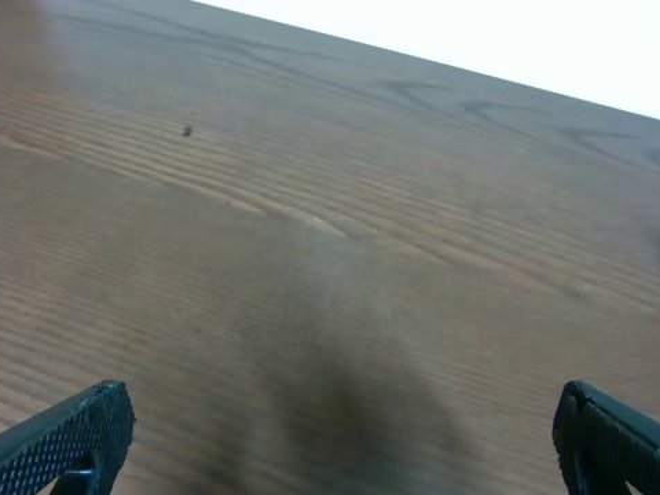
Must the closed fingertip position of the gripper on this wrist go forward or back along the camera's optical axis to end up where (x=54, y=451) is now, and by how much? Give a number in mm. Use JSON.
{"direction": "back", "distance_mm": 22}

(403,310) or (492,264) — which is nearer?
(403,310)

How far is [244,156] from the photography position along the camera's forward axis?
14.36 inches

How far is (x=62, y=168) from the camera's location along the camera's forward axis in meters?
0.323

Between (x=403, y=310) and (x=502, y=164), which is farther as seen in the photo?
(x=502, y=164)

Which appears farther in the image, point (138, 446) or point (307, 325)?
point (307, 325)

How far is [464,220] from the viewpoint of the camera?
0.351 m

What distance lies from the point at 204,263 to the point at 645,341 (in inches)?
11.63

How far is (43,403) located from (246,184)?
0.630 ft

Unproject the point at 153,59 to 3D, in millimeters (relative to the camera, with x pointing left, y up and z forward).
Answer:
(178, 190, 451)

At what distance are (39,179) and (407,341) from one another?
27.4cm

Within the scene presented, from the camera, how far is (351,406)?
23.3 centimetres

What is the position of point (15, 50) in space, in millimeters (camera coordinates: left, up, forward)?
(299, 188, 425)

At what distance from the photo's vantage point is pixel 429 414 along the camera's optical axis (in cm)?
23.6

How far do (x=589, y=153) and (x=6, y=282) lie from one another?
0.508 m

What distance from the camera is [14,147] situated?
33.0 cm

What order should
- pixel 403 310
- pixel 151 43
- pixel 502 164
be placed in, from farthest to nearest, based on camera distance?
pixel 151 43
pixel 502 164
pixel 403 310

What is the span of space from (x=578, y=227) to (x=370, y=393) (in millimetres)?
243

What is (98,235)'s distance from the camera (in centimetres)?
28.6

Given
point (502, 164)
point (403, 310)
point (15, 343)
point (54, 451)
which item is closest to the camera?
point (54, 451)

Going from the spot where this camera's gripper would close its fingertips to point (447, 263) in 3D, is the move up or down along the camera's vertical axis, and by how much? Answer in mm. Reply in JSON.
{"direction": "up", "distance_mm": 23}

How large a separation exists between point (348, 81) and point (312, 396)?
0.360 metres

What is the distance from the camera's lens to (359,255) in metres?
0.308

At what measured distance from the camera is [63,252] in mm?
273

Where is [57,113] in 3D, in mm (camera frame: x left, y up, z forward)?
(224, 110, 367)

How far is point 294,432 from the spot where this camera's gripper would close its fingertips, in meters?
0.138

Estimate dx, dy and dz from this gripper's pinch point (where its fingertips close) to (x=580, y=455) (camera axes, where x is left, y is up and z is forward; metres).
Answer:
(-0.049, -0.007, -0.009)
